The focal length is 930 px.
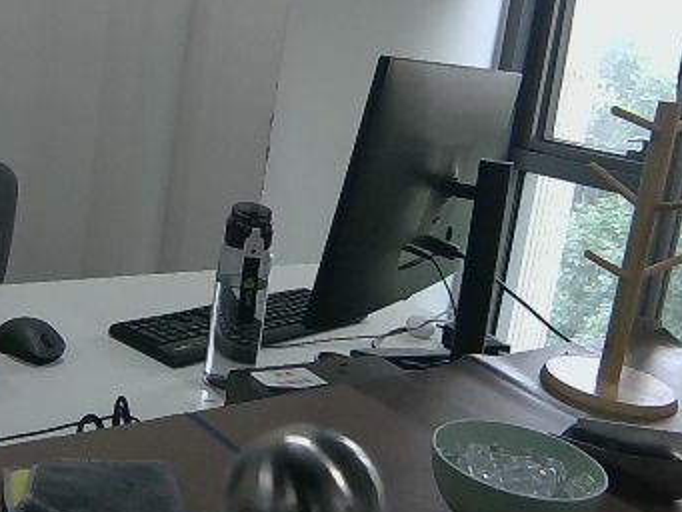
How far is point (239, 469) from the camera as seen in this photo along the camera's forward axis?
0.144 meters

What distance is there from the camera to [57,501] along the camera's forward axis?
631 mm

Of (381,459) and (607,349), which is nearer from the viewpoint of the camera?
(381,459)

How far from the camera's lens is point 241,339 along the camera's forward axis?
117.3 centimetres

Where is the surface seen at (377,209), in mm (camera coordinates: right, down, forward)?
(40, -53, 1058)

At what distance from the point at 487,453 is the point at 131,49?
7.166 feet

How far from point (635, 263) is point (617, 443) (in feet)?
0.871

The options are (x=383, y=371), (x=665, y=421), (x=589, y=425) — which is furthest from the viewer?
(x=383, y=371)

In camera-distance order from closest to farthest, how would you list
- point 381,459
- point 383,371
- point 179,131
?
point 381,459, point 383,371, point 179,131

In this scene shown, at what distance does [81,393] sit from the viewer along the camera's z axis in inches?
43.27

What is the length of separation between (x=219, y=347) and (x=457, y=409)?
0.335 meters

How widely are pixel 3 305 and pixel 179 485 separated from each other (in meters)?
0.760

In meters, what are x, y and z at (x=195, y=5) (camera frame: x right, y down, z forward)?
(-0.411, -0.711, 2.567)

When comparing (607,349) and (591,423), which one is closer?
(591,423)

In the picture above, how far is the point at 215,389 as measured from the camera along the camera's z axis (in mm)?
1187

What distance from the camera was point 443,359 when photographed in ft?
4.447

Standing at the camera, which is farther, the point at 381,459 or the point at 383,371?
the point at 383,371

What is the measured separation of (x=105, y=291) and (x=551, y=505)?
0.971 metres

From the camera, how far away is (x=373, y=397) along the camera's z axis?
987 millimetres

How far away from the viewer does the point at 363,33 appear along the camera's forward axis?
254.0cm

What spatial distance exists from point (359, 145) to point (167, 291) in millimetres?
676

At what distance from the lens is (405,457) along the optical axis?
2.829 ft

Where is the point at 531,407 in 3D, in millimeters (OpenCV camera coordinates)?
(199, 159, 1032)
